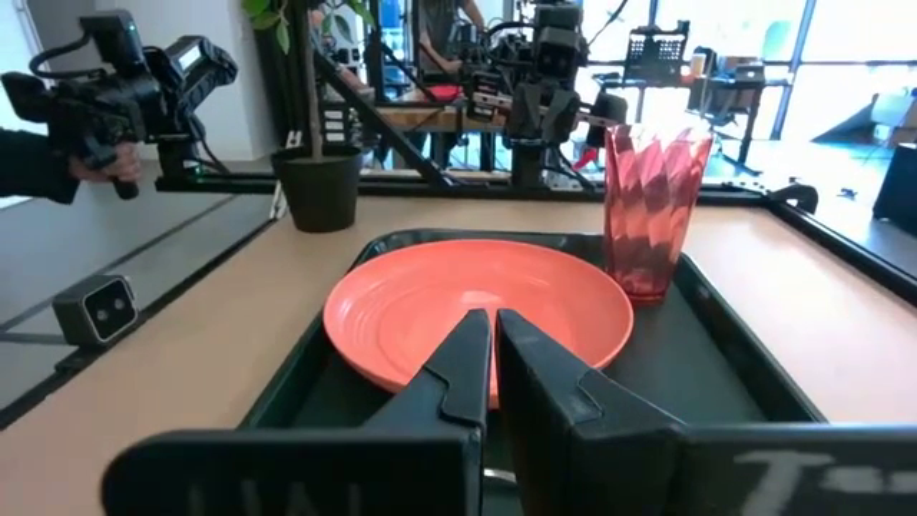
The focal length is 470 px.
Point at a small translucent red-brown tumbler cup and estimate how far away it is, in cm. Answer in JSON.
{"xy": [654, 159], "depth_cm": 40.4}
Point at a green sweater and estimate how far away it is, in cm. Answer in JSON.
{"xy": [33, 169], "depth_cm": 51.0}
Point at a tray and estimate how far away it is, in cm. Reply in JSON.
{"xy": [695, 364], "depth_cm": 36.9}
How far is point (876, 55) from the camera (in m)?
4.25
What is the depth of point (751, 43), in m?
4.46
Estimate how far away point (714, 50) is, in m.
4.48
